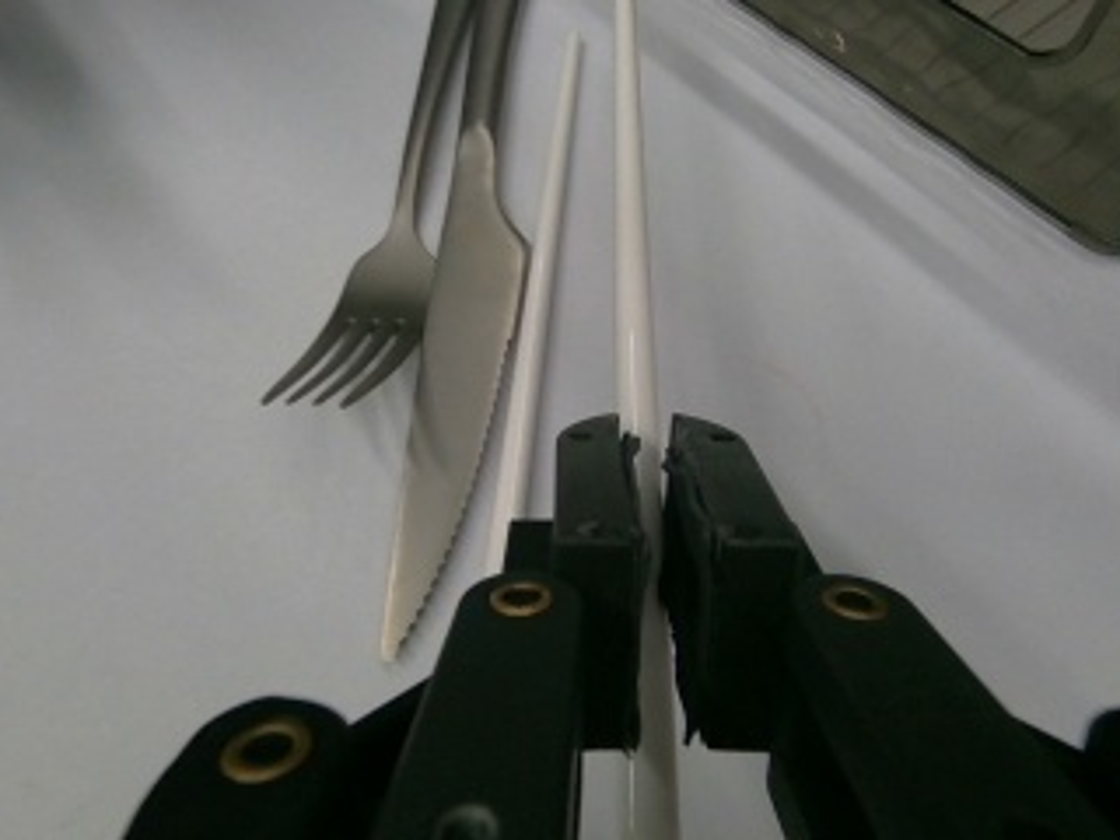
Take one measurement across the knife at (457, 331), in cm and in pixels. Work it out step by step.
True size ~ 1.8 cm
Edges: (428, 327), (508, 340)
Size in pixels = sqrt((508 - 428)**2 + (340 - 327)**2) = 81 px
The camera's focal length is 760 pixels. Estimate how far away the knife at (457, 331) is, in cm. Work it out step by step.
Distance = focal length * true size / size in pixels = 760 * 1.8 / 81 = 16.9 cm
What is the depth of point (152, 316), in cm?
18.4
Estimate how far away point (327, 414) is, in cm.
16.8
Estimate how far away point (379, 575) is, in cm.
15.2
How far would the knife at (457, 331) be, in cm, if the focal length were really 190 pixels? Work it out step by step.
Distance = focal length * true size / size in pixels = 190 * 1.8 / 81 = 4.2 cm
